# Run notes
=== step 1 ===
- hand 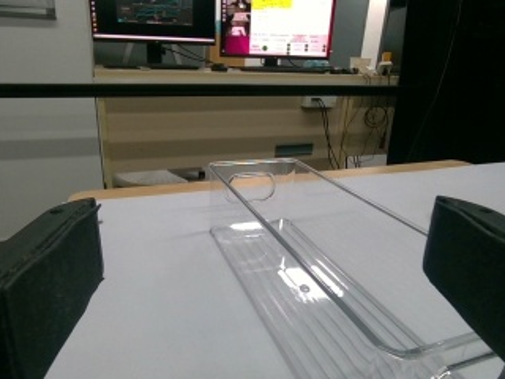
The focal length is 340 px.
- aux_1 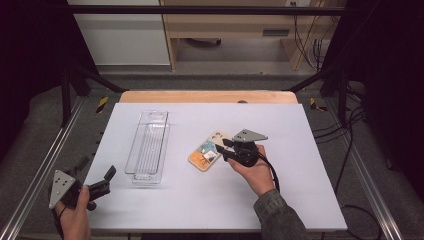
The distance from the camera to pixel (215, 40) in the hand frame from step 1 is 174.8 cm.
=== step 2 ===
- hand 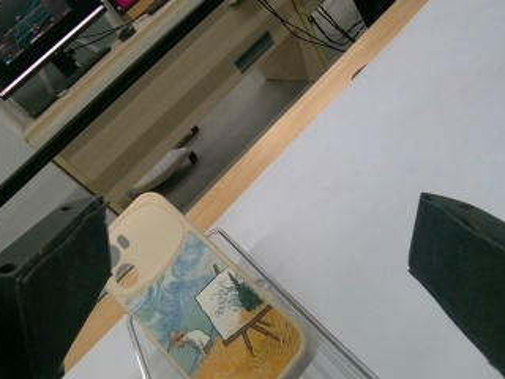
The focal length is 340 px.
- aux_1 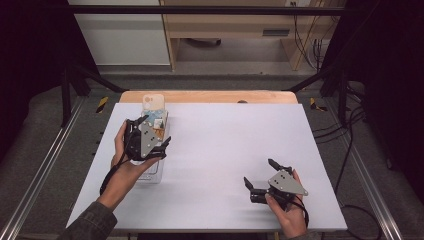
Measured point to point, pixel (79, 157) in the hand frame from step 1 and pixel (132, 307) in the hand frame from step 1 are 124.5 cm apart.
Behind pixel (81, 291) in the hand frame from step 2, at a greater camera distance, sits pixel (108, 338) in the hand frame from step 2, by 28.9 cm.
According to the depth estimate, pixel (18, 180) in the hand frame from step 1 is 124.7 cm from the camera.
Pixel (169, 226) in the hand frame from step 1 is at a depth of 37.1 cm.
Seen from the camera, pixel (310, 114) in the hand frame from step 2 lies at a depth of 48.9 cm.
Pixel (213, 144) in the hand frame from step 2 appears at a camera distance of 197.7 cm.
